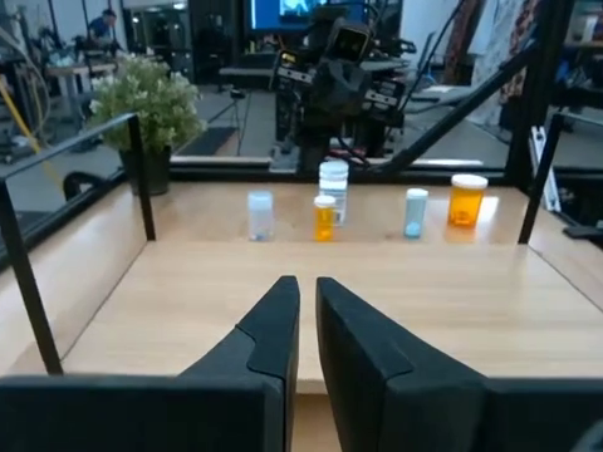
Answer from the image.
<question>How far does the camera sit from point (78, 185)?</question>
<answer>Estimated at 69.1 centimetres.</answer>
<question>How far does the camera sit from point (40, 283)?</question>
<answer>Estimated at 43.7 centimetres.</answer>
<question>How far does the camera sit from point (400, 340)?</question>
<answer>Estimated at 7.1 centimetres.</answer>
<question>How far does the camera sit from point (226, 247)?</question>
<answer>Estimated at 42.6 centimetres.</answer>
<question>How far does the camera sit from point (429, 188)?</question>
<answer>Estimated at 74.1 centimetres.</answer>
